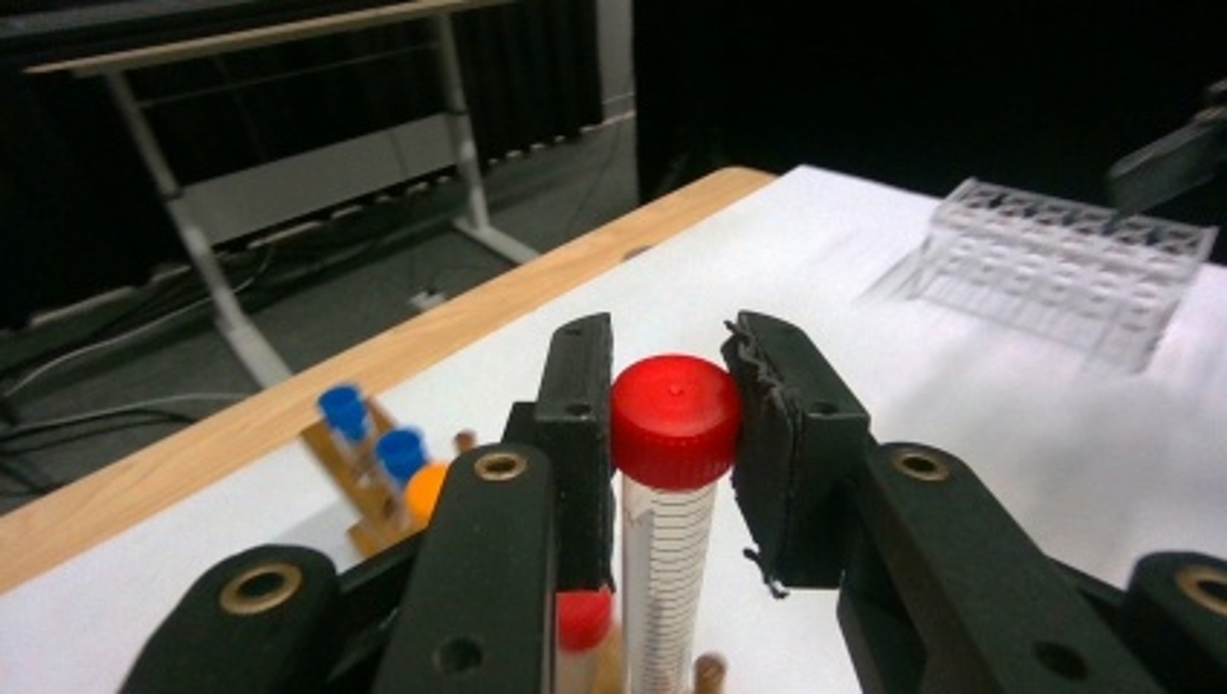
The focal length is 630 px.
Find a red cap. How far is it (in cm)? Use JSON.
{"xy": [675, 417], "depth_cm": 8.6}
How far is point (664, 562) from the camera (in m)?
0.100
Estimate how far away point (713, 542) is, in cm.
32.4
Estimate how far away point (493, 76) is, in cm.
230.5
